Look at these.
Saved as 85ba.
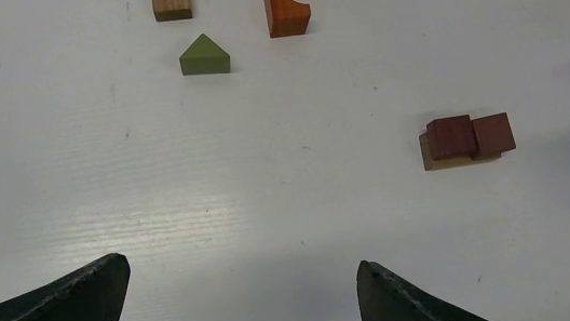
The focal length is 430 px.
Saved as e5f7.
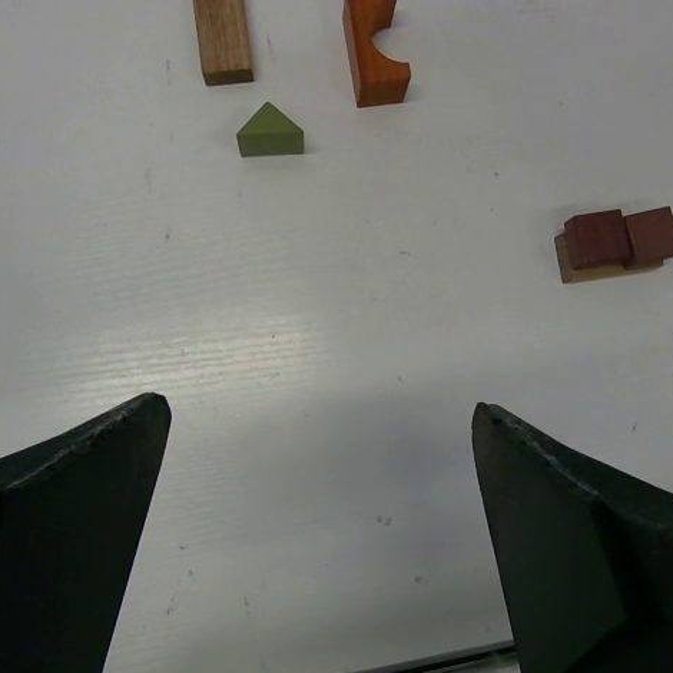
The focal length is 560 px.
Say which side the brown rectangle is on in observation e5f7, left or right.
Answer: Left.
